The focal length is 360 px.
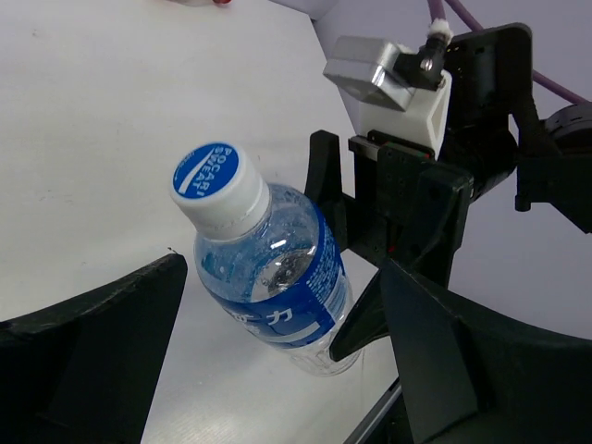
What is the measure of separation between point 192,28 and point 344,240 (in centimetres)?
39.7

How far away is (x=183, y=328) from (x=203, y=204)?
27.5 cm

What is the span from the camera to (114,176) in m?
0.361

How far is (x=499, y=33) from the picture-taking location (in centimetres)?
22.4

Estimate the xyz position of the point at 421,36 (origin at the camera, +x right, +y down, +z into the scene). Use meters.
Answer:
(0.226, -0.341, 0.650)

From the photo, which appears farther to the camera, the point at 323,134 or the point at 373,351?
the point at 373,351

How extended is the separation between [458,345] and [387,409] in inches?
21.03

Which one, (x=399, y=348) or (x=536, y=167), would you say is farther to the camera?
(x=536, y=167)

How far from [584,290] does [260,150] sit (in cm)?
56.4

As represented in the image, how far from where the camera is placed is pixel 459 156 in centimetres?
24.9

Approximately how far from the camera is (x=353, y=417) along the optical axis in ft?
1.635

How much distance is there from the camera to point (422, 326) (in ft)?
0.335

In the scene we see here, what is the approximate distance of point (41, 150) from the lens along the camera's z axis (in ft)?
1.052

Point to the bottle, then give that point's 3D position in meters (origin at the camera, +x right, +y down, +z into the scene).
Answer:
(267,277), at (-0.012, 0.021, 0.149)

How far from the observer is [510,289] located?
650 millimetres

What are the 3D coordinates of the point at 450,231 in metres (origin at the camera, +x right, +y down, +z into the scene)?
(0.085, 0.003, 0.198)

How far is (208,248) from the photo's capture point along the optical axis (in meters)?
0.152

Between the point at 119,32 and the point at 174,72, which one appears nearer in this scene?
the point at 119,32
